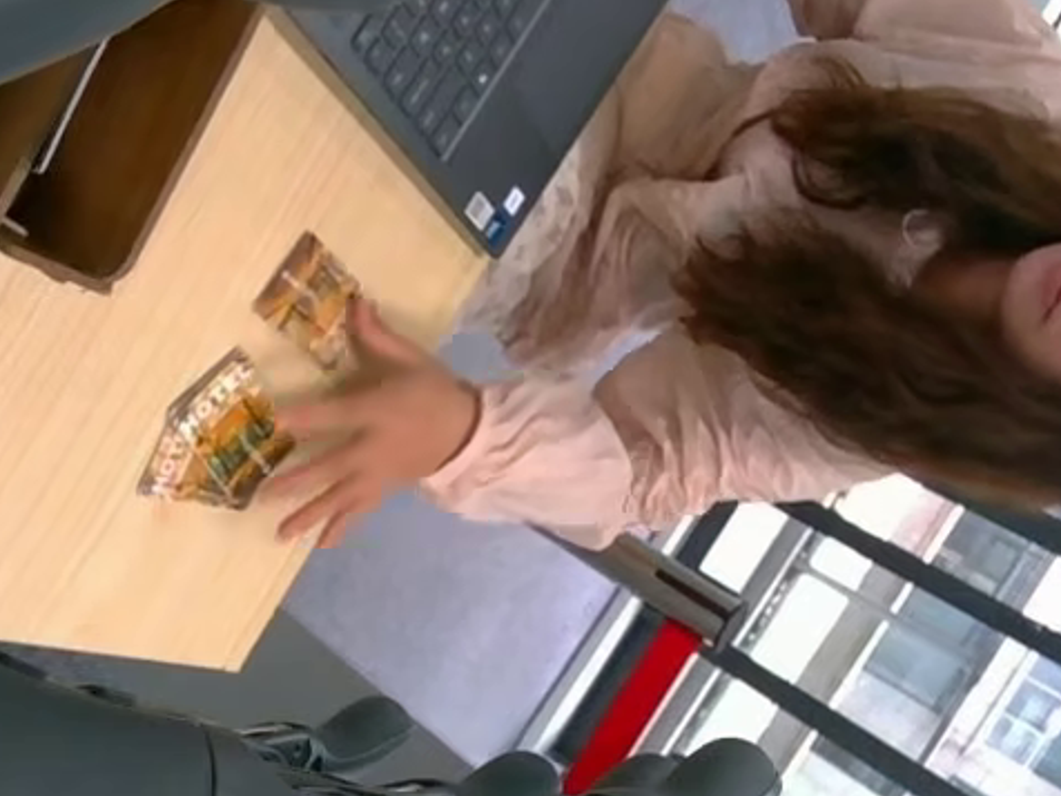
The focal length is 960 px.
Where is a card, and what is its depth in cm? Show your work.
Position in the image: (306, 299)
Endpoints: (295, 339), (349, 274)
Span in the image = sqrt((349 - 295)**2 + (339 - 274)**2) = 85 px
True span ~ 5.0 cm
Depth = focal length * true span / span in the image = 960 * 5.0 / 85 = 56.5 cm
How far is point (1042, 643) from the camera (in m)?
2.847
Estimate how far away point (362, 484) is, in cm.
60.7
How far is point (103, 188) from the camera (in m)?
0.296
